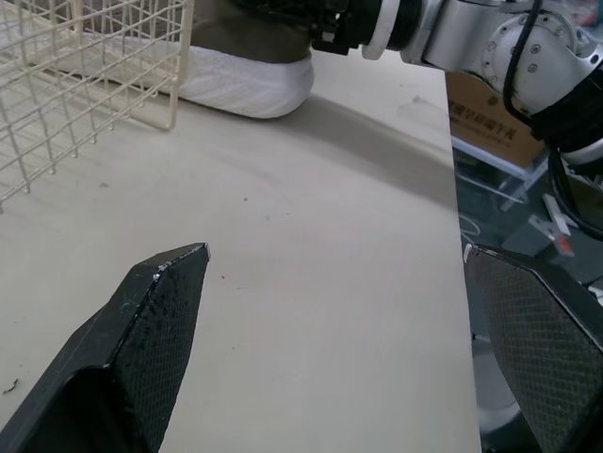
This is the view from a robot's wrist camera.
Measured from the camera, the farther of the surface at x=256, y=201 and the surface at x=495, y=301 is the surface at x=256, y=201.
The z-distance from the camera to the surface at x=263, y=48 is 25 cm.
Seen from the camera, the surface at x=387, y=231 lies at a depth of 25 cm.
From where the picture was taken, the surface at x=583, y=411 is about 6 cm away.
